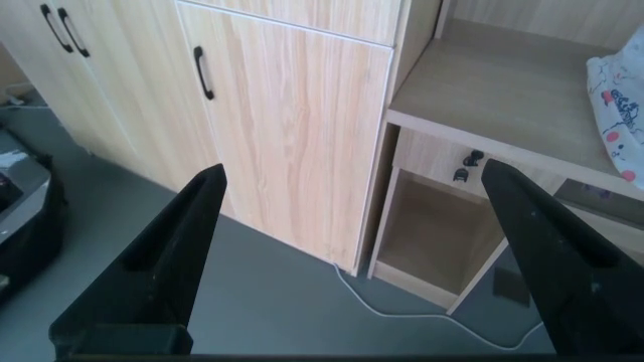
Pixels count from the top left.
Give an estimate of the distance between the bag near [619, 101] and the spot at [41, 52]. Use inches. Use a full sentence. The direct distance between the bag near [619, 101] and the spot at [41, 52] works out to 54.0 inches.
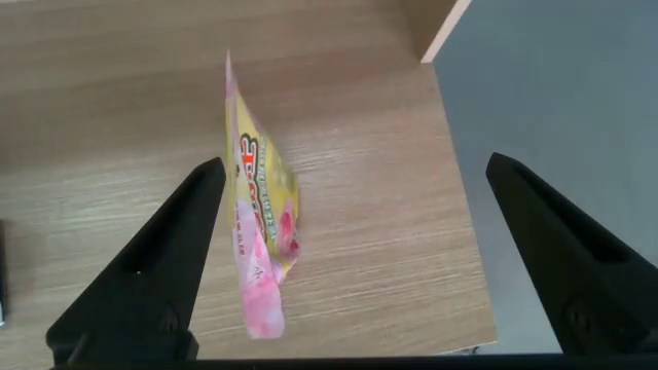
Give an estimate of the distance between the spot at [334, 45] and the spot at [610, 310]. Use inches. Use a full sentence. The direct distance between the spot at [334, 45] and the spot at [610, 310] works out to 15.9 inches.
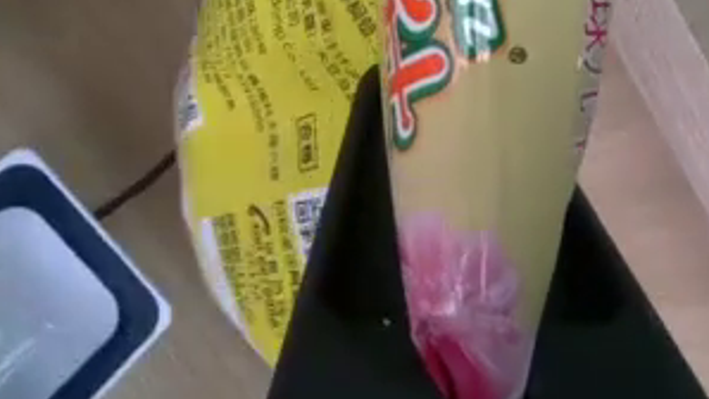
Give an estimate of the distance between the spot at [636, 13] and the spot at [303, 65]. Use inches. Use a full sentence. The direct distance between the spot at [636, 13] and the spot at [303, 65] works out to 6.8 inches.
